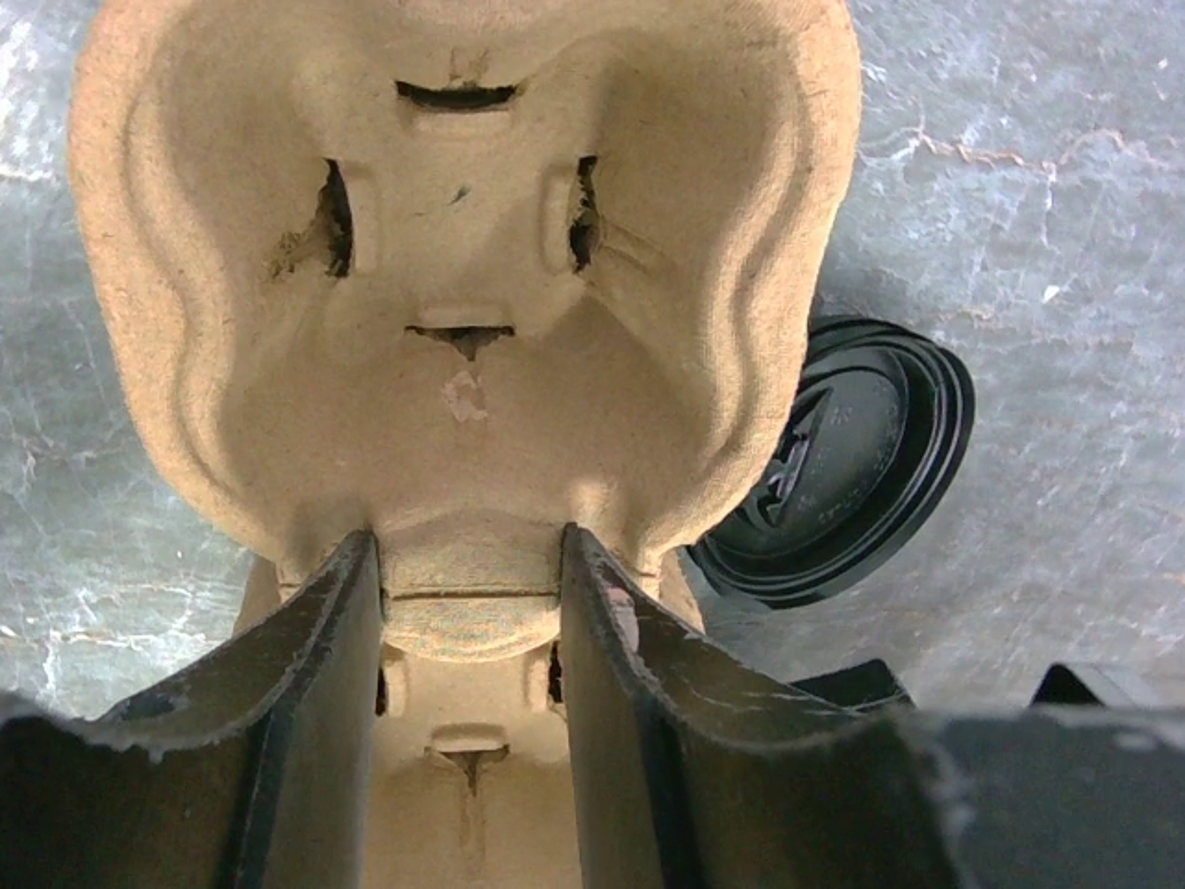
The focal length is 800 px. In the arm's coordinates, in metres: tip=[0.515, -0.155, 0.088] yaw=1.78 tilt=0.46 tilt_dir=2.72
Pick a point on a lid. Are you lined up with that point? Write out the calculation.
Lid: at (874, 439)
Going straight down, the gripper lands at: (471, 547)
Offset right in the image ≈ 0.147 m
Offset up in the image ≈ -0.032 m, ignoring height (the point only appears above the landing spot because of the viewpoint)
Image right, in the arm's axes = (cos(yaw), sin(yaw)) = (cos(1.78), sin(1.78)) = (-0.208, 0.978)
Image up, in the arm's axes = (-sin(yaw), cos(yaw)) = (-0.978, -0.208)
Move = offset right × image right + offset up × image up = 0.147 × (-0.208, 0.978) + (-0.032) × (-0.978, -0.208) = (0.001, 0.150) m
New position = tip + move = (0.515, -0.155) + (0.001, 0.150) = (0.516, -0.005) m
Distance to move = √(0.001² + 0.150²) = 0.150 m
Lined up (within 0.02 m)? 0.150 ≥ 0.02, so no
